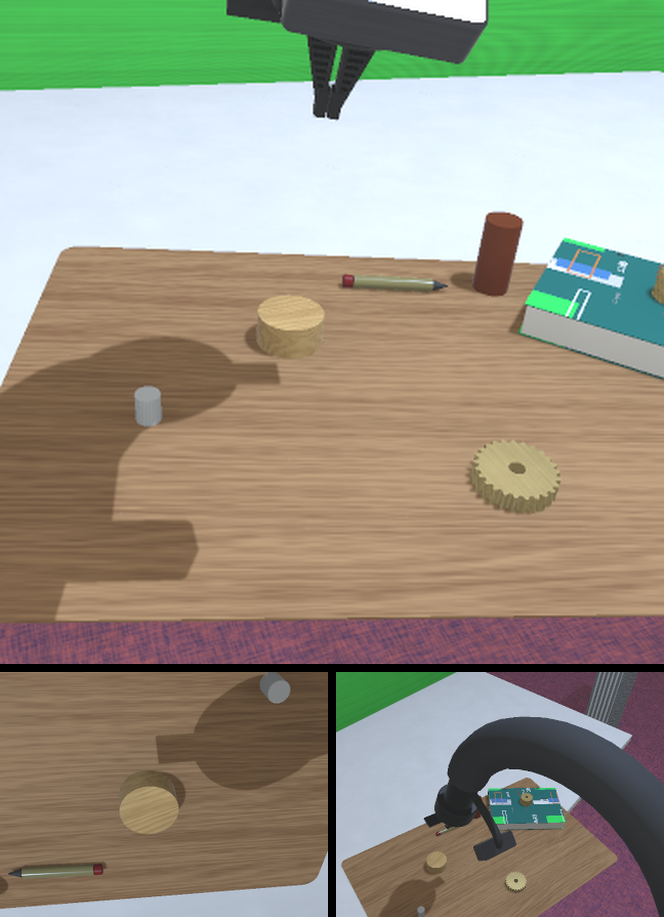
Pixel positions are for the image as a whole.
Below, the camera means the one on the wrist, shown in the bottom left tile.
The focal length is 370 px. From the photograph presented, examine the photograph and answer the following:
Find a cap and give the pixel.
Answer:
[275, 687]

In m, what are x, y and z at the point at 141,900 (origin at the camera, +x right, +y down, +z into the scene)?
(-0.024, 0.116, 0.393)

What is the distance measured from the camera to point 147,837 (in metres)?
0.341

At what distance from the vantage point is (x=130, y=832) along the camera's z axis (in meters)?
0.336

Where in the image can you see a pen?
[58, 871]

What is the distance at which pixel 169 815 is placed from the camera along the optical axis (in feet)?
0.980

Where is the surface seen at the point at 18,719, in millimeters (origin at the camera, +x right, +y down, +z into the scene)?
(-102, -52, 269)

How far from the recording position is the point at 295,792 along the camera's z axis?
0.328m

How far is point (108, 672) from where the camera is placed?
0.257 meters

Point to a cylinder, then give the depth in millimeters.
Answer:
[148,802], 290 millimeters

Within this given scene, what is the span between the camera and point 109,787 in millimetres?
307

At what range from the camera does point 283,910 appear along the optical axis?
1.408ft

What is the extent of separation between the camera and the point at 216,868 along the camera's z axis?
37.4cm
